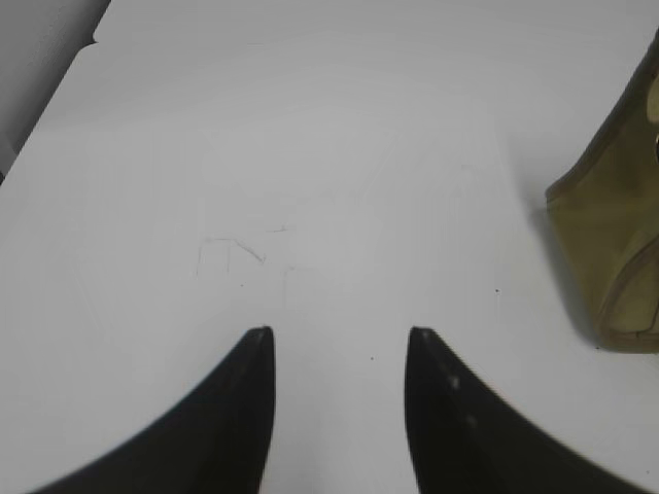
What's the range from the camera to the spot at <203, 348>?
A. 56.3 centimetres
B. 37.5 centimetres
B.
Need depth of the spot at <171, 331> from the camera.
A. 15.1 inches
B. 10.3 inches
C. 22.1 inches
A.
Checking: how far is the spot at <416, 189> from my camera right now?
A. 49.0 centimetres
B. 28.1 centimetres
A.
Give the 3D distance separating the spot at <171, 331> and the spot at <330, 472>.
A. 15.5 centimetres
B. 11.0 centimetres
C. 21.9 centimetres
A.
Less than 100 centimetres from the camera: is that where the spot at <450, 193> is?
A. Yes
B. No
A.
